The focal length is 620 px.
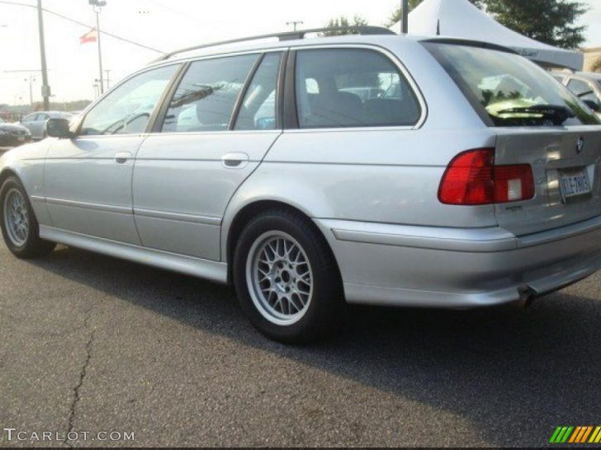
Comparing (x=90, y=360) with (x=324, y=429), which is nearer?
(x=324, y=429)

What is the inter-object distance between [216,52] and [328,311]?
6.21ft

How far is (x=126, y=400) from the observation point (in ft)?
9.06

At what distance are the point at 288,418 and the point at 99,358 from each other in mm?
1186

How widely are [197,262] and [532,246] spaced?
1975 millimetres

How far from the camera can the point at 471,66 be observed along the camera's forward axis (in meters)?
3.13

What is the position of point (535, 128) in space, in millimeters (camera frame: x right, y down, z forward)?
(1102, -451, 2878)

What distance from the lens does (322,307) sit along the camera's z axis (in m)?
3.15

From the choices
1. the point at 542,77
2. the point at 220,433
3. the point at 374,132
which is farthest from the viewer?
the point at 542,77

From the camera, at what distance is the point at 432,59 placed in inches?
118

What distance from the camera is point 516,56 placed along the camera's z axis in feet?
12.1

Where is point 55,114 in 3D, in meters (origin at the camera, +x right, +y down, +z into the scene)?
(-9.84, -4.46, 24.76)

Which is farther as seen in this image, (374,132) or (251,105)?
(251,105)

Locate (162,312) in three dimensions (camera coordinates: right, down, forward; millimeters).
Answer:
(-884, 562, 3951)

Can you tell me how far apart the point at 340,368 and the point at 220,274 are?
3.26ft

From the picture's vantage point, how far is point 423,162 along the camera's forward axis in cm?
275

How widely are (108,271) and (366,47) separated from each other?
291cm

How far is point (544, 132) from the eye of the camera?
2862 mm

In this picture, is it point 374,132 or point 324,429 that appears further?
point 374,132

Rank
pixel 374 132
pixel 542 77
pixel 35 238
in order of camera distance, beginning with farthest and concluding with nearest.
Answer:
pixel 35 238
pixel 542 77
pixel 374 132

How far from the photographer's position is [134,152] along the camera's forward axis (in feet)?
13.5

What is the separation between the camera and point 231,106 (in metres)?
3.70

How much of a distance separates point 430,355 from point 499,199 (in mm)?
975
